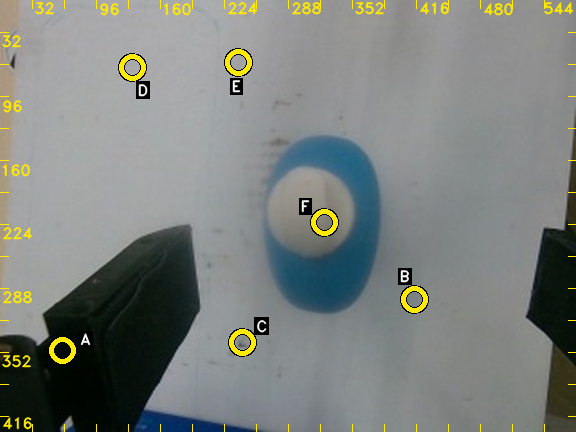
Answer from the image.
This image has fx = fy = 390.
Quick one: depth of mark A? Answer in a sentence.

It's roughly 6.5 cm from the lens.

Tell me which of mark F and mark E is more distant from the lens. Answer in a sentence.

My answer is mark E.

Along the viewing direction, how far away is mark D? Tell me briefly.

Estimated at 37.3 cm.

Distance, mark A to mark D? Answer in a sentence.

I'd say 36.2 cm.

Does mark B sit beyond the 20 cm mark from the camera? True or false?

True.

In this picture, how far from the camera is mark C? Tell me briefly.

Roughly 35.1 cm.

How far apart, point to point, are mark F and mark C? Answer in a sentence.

It comes to 24.4 cm.

